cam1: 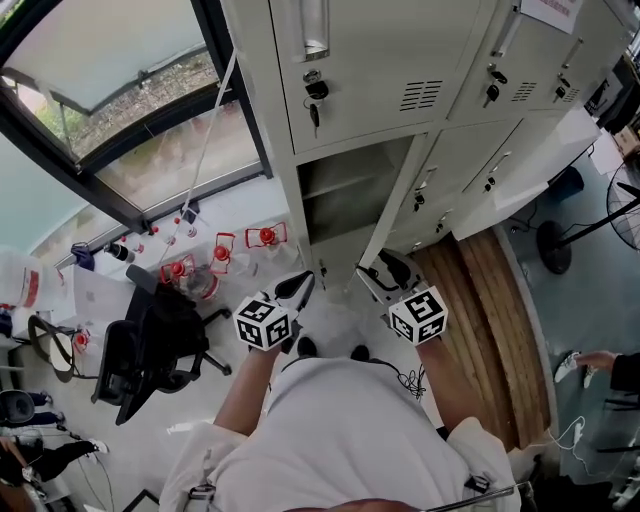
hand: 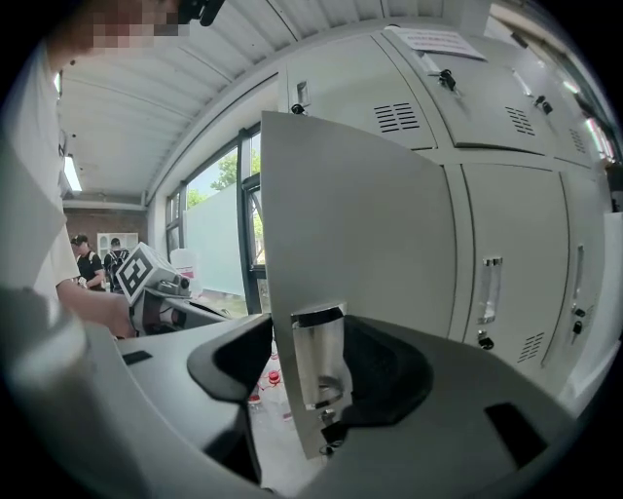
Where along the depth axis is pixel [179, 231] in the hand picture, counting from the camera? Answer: 78.0 in
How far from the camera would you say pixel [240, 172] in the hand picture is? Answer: 49.7 in
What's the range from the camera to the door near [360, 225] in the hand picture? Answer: 4.0 in
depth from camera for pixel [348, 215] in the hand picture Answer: 3.9 in
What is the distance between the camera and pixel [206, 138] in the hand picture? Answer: 49.7 in
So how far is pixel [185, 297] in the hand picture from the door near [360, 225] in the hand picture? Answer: 10.3 in
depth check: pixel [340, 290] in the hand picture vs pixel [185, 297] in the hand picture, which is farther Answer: pixel [185, 297] in the hand picture
